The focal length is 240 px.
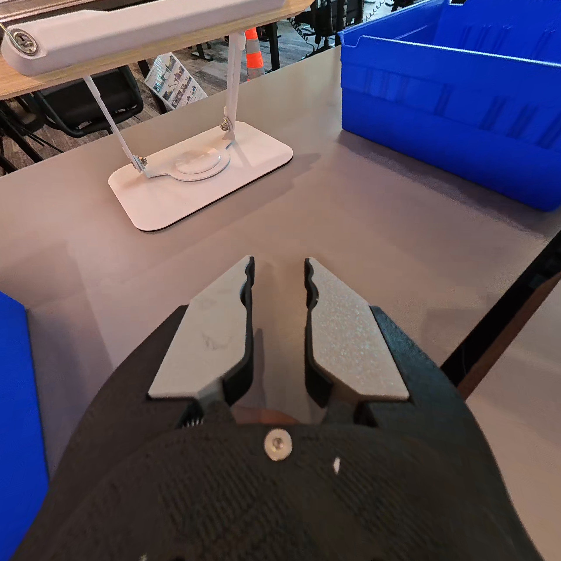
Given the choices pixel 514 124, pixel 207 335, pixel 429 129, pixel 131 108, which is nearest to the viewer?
pixel 207 335

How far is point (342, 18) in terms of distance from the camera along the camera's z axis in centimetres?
59.1

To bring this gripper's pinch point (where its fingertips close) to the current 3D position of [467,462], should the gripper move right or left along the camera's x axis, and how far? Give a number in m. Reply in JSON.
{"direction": "right", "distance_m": 0.040}

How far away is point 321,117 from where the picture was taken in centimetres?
37.8

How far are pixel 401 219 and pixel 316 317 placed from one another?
0.653 ft

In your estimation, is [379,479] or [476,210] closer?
[379,479]

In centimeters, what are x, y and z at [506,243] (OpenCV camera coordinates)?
(20.0, -3.2, 20.8)

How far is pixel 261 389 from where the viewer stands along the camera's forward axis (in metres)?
0.161

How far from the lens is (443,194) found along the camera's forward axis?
0.826 feet

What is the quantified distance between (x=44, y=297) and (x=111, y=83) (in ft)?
5.702

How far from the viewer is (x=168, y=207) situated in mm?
280

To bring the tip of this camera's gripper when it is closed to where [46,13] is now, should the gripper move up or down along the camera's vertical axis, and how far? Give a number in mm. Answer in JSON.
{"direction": "up", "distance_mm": 151}

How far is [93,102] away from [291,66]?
143.4 cm

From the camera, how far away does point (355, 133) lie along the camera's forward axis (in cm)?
33.4

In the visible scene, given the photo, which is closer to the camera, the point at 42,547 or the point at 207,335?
the point at 42,547

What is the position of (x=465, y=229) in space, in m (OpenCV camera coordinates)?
(0.174, -0.048, 0.221)

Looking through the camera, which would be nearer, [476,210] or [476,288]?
[476,288]

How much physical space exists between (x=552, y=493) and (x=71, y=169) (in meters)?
0.590

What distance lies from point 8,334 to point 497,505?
0.928 ft

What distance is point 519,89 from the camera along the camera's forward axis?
0.183m

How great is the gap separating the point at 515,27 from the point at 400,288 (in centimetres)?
38.8

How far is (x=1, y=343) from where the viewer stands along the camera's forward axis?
16.9cm

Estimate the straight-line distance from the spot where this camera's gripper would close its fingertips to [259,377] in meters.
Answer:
0.085

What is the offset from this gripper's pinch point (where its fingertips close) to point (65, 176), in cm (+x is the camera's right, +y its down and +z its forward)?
(-31.9, -13.9, 19.7)

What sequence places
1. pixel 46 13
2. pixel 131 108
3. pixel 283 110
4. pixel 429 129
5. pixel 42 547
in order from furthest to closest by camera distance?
pixel 131 108 > pixel 283 110 > pixel 429 129 > pixel 46 13 > pixel 42 547

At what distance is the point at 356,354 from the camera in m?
0.074

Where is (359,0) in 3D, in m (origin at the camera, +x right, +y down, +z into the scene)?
(0.746, -2.640, 2.221)
